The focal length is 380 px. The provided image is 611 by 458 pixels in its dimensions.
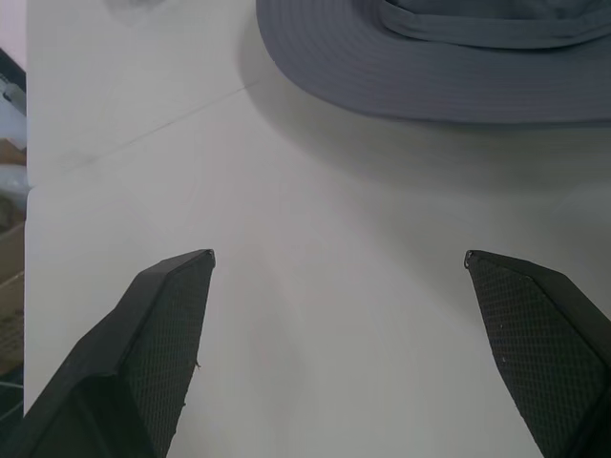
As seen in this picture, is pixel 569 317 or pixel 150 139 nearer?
pixel 569 317

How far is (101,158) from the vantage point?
1.023 feet

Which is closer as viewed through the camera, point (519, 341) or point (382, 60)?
point (519, 341)

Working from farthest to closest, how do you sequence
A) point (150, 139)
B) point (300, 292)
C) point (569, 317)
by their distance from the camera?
point (150, 139)
point (300, 292)
point (569, 317)

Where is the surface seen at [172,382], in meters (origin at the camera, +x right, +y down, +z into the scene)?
(-0.026, 0.030, 0.073)

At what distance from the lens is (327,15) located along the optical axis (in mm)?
285

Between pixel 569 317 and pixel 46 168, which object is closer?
pixel 569 317

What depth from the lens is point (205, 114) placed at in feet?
1.002

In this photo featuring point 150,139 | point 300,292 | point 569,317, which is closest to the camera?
point 569,317

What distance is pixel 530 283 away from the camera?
7.4 centimetres

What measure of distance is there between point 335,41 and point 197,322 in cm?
24.8

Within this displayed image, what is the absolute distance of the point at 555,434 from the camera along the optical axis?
67mm

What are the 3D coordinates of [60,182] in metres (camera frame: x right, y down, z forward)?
(-0.204, -0.040, 0.311)

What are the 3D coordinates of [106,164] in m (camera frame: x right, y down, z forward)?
(-0.164, -0.054, 0.307)

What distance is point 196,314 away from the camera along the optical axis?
8.7 cm

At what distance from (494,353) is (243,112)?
0.841 feet

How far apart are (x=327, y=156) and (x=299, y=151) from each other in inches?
0.86

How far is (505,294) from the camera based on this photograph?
3.28 inches

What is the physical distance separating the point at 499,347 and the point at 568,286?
0.072ft

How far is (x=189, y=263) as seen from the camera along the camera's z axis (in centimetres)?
8.3

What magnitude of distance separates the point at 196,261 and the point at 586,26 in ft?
0.884

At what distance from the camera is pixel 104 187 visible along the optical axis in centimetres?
29.6
